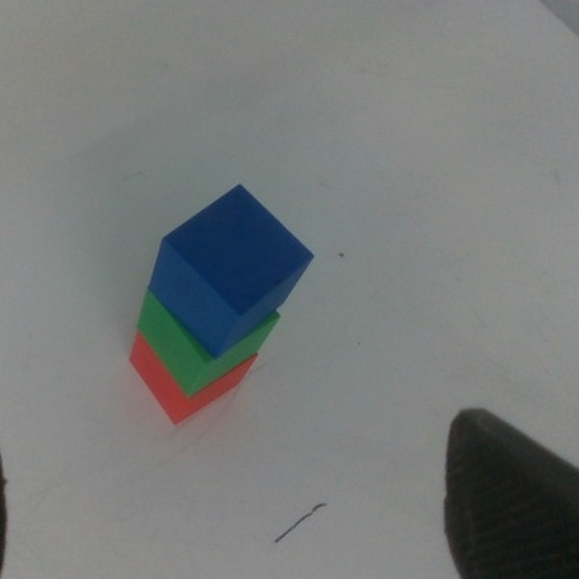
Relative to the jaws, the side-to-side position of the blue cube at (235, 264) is 10 mm to the right.
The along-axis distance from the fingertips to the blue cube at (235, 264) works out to 203 mm.
